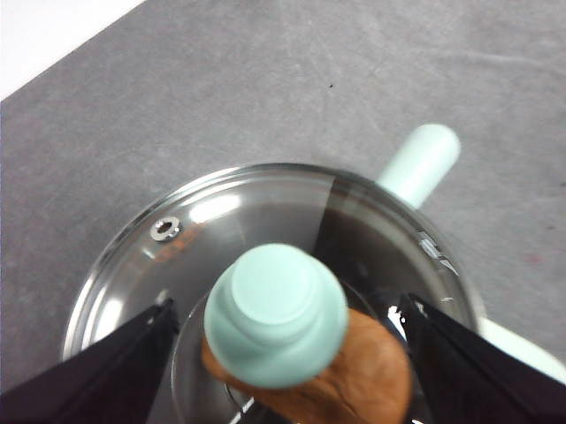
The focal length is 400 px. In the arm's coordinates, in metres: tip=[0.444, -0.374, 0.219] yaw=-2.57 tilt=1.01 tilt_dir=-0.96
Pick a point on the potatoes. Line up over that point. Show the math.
Potatoes: at (354, 380)
Spot straight below the gripper: (292, 308)
Offset right in the image ≈ 0.020 m
Offset up in the image ≈ -0.012 m
Image right, in the arm's axes = (cos(yaw), sin(yaw)) = (cos(-2.57), sin(-2.57)) = (-0.841, -0.541)
Image up, in the arm's axes = (-sin(yaw), cos(yaw)) = (0.541, -0.841)
Move = offset right * image right + offset up * image up = 0.020 * (-0.841, -0.541) + (-0.012) * (0.541, -0.841) = (-0.023, -0.001) m
New position = tip + move = (0.444, -0.374) + (-0.023, -0.001) = (0.421, -0.375) m
Distance to move = sqrt((-0.023)^2 + (-0.001)^2) = 0.023 m
Lined up before the move (within 0.02 m)? 0.023 >= 0.02, so no
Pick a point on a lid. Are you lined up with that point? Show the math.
Lid: at (222, 230)
Spot straight below the gripper: (292, 308)
Offset right in the image ≈ -0.034 m
Offset up in the image ≈ 0.055 m
Image right, in the arm's axes = (cos(yaw), sin(yaw)) = (cos(-2.57), sin(-2.57)) = (-0.841, -0.541)
Image up, in the arm's axes = (-sin(yaw), cos(yaw)) = (0.541, -0.841)
Move = offset right * image right + offset up * image up = -0.034 * (-0.841, -0.541) + 0.055 * (0.541, -0.841) = (0.058, -0.028) m
New position = tip + move = (0.444, -0.374) + (0.058, -0.028) = (0.502, -0.402) m
Distance to move = sqrt(0.058^2 + (-0.028)^2) = 0.064 m
Lined up (within 0.02 m)? 0.064 >= 0.02, so no
